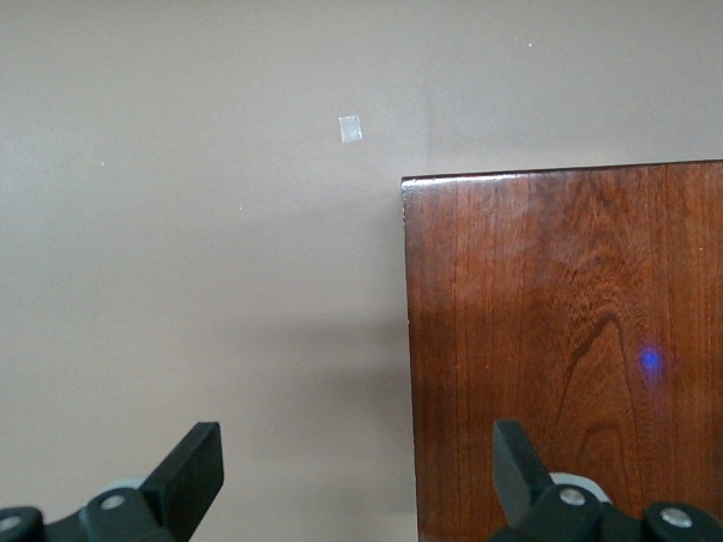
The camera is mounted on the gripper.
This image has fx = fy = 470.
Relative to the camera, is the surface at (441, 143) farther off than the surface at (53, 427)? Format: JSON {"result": false}
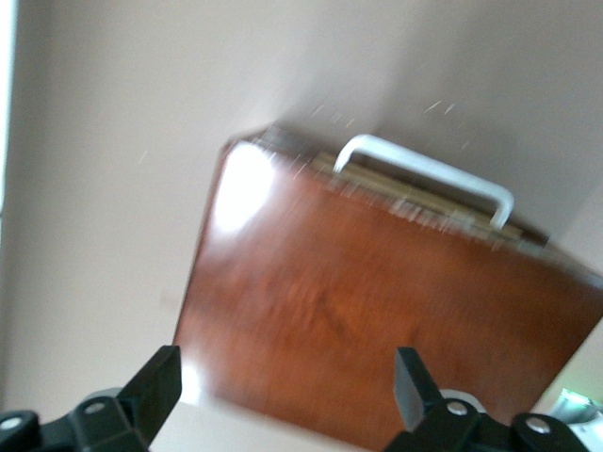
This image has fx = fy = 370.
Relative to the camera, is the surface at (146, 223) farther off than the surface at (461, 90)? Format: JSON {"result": true}
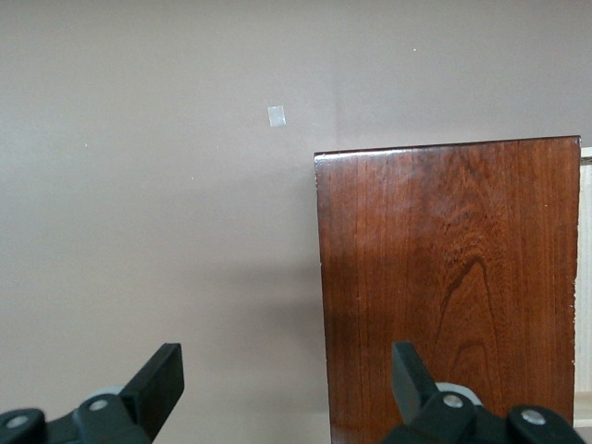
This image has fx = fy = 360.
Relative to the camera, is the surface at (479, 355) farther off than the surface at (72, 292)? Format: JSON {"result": false}
